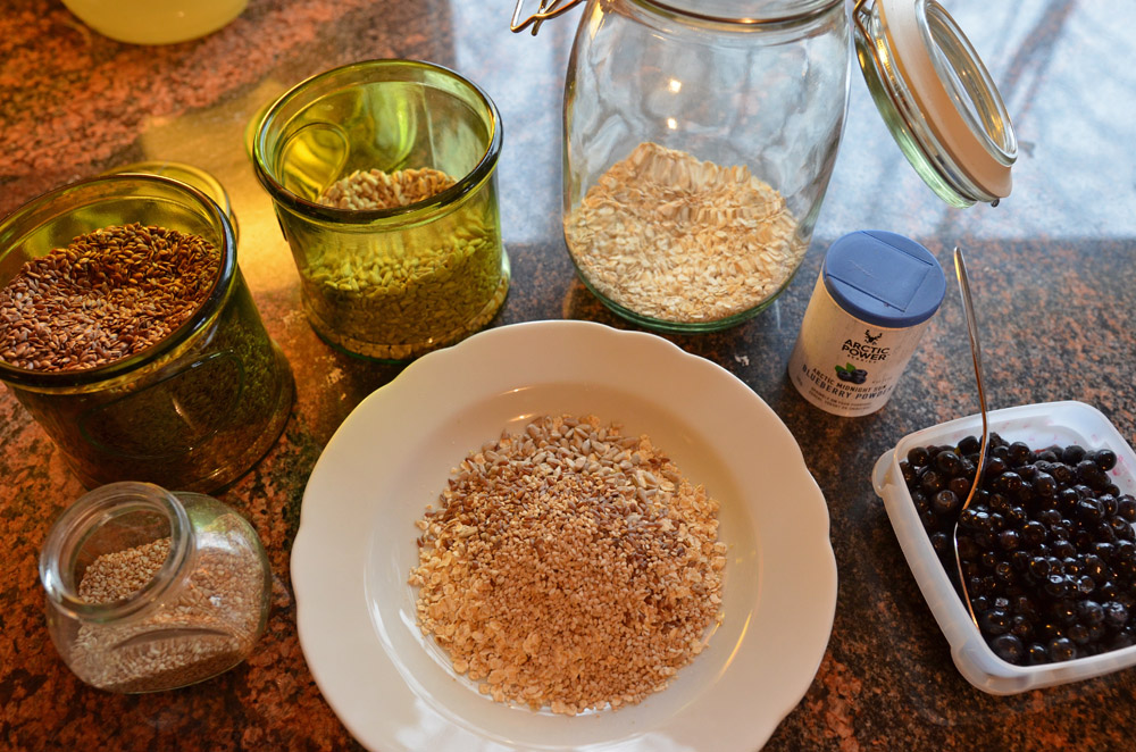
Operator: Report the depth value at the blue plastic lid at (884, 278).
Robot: About 0.447 m.
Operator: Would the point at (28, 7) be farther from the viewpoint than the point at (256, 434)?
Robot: Yes.
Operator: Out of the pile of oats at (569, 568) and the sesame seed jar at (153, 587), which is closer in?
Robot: The sesame seed jar.
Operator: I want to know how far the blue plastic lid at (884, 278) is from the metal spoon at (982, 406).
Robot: About 0.064 m.
